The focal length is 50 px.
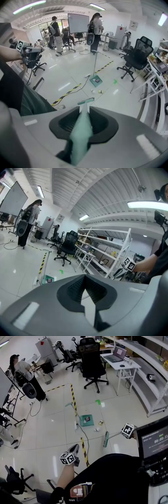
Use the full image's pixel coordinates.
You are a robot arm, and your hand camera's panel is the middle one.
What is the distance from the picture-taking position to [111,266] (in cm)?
271.5

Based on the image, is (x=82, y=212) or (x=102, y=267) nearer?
(x=102, y=267)

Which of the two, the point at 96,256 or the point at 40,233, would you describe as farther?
the point at 96,256

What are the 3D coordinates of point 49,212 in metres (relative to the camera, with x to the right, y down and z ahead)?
(-2.567, -2.954, 2.598)

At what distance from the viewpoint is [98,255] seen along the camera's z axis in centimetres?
372.6

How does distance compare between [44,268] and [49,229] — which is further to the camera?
[49,229]

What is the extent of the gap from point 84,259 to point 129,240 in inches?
65.10

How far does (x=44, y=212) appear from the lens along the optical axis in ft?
7.903

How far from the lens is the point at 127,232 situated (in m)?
1.091

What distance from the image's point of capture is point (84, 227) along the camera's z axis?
4.463 metres

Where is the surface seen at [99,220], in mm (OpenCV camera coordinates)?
(1062, -2194, 3004)

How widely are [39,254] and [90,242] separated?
8.249 ft

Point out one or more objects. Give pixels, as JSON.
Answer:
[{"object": "ceiling tubes", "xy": [148, 205]}]

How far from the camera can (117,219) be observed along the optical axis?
1.993m

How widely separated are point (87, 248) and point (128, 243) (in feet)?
4.916

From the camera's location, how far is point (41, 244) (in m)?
1.964

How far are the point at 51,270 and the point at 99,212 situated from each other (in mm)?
3386

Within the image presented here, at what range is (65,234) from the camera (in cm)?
374.1
